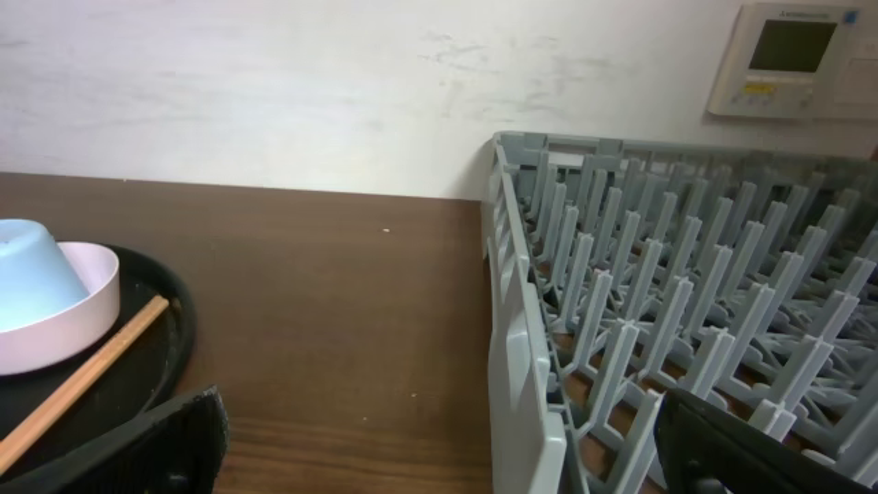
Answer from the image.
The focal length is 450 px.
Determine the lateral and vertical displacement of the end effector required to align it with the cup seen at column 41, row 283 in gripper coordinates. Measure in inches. left: 10.6 in, down: 3.0 in
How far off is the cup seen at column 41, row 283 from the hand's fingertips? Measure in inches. 13.3 in
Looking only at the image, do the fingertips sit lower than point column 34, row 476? no
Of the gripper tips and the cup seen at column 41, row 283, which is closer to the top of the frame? the cup seen at column 41, row 283
